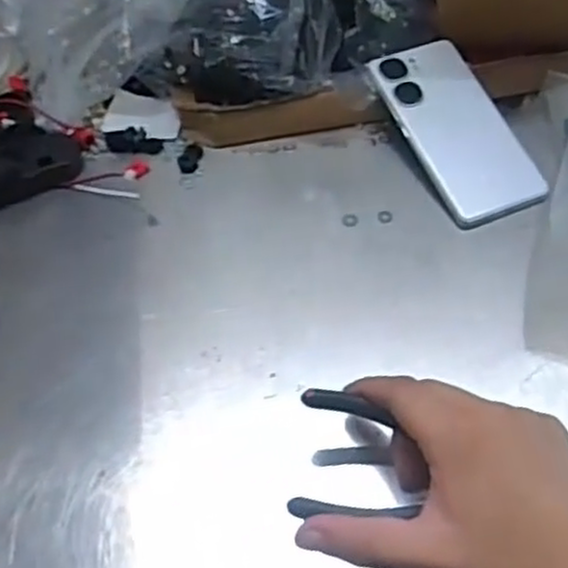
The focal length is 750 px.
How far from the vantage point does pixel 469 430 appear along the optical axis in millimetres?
346

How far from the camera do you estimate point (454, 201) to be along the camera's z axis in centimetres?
51.2

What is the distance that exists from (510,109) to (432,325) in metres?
0.241

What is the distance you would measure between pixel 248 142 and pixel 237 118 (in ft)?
0.074

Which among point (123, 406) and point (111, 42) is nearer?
point (123, 406)

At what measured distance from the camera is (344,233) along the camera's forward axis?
0.524 meters

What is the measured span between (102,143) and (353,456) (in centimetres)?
32.3

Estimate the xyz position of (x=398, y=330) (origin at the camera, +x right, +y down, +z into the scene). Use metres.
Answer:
(0.073, 0.029, 0.469)

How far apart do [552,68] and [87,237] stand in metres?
0.396

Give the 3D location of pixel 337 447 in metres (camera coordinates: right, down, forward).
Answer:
(0.033, 0.096, 0.450)

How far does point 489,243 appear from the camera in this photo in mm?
514

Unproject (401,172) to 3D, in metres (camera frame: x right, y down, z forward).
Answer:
(0.091, -0.086, 0.563)

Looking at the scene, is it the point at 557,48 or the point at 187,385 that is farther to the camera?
the point at 557,48

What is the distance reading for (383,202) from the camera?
54.0 cm

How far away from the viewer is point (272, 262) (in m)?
0.509

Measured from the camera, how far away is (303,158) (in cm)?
57.8

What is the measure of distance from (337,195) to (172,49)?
0.621 ft

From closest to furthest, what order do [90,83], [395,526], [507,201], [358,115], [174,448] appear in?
[395,526] → [174,448] → [507,201] → [358,115] → [90,83]

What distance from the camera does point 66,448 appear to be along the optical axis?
44.1cm

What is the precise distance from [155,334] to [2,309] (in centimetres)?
10.8

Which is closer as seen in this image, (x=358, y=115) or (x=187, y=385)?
(x=187, y=385)

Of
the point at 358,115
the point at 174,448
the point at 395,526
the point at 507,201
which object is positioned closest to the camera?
the point at 395,526

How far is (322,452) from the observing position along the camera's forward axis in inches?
17.86
